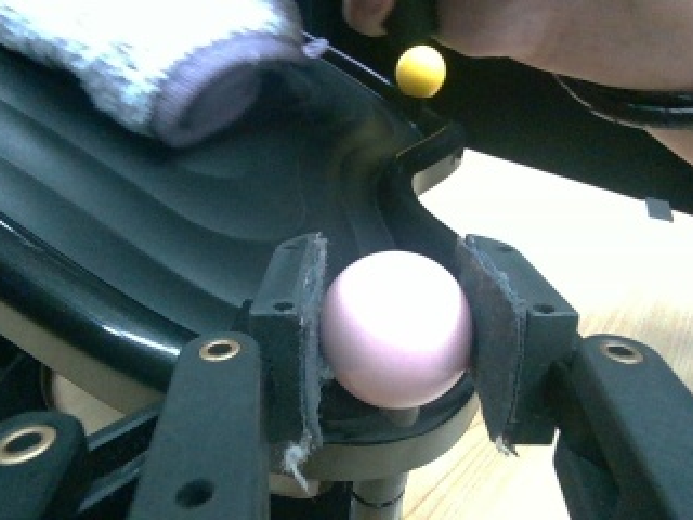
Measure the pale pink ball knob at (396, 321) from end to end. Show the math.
True size ≈ 3.0 cm
Edge pixels: (396, 252), (396, 408)
Apparent size = 408 - 252 = 156 px
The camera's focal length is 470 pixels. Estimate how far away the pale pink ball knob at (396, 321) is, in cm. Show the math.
Distance from the camera = focal length * true size / apparent size = 470 * 3.0 / 156 = 9.0 cm
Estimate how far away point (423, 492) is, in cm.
20.4
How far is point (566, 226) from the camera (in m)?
0.419
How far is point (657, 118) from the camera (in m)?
0.180
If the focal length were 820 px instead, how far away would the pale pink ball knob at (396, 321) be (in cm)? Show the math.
Distance from the camera = focal length * true size / apparent size = 820 * 3.0 / 156 = 15.8 cm
